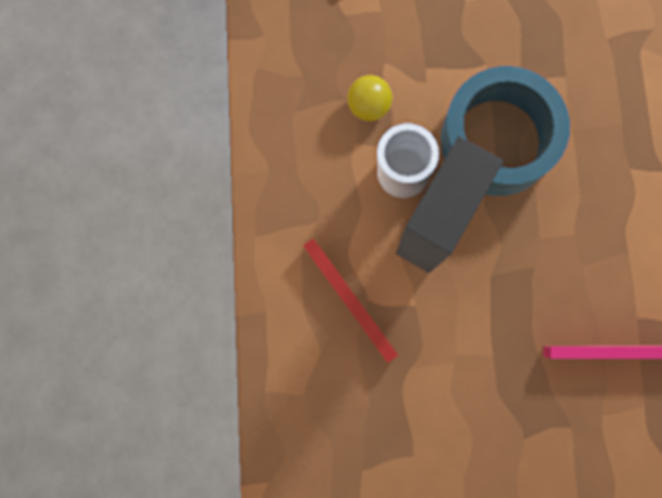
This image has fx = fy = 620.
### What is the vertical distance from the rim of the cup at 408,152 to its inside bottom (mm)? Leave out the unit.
56

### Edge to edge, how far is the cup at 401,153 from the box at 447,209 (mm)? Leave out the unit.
6

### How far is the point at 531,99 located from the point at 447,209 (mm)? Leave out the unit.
193

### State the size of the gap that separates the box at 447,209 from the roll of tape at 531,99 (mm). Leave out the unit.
13

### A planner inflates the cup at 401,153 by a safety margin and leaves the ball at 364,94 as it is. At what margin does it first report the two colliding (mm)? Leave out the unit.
26

